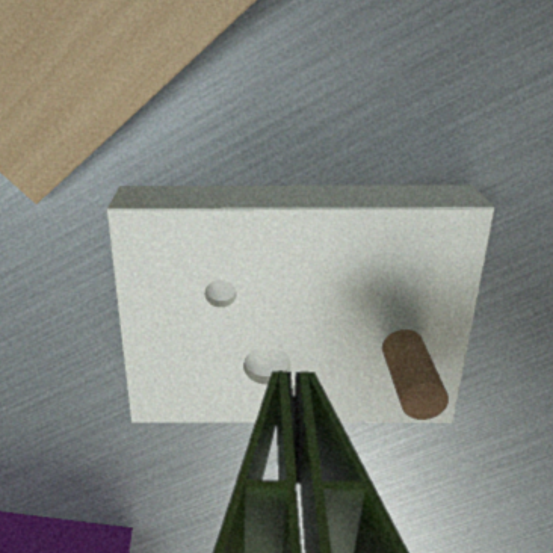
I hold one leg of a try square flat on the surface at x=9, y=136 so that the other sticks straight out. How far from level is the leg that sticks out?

approximately 79 deg

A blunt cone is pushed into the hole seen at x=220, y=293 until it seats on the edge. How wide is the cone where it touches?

approximately 1 centimetre

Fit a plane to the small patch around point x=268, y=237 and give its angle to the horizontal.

approximately 0 deg

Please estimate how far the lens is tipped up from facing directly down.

approximately 30 deg

